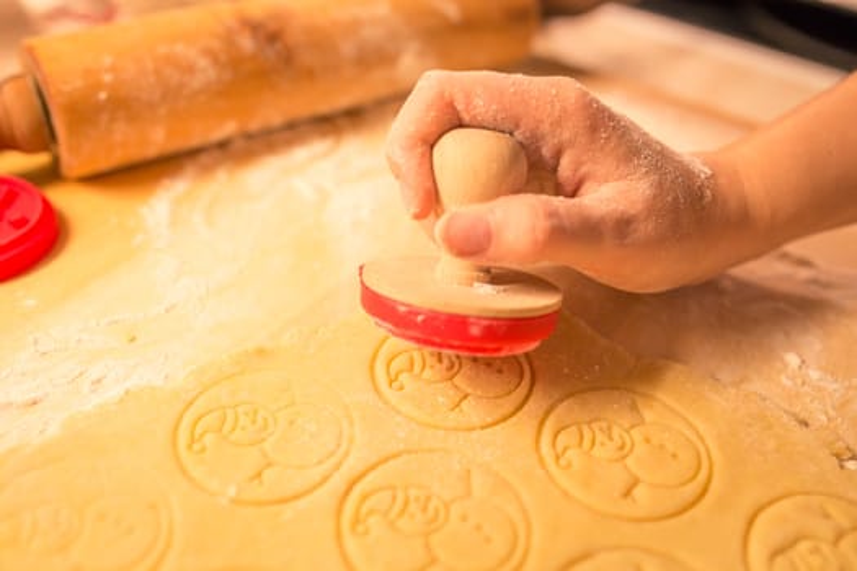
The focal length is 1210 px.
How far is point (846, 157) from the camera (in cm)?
46.7
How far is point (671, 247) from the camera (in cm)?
43.5
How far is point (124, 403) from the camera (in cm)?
42.7
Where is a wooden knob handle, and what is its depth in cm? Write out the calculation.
Position in the image: (474, 183)
Endpoints: (456, 283), (485, 129)
Apparent size = √((485 − 456)² + (283 − 129)²) = 157 px
Physical size ≈ 5.2 cm
Distance = focal length × physical size ÷ apparent size = 1210 × 5.2 ÷ 157 = 40.1 cm
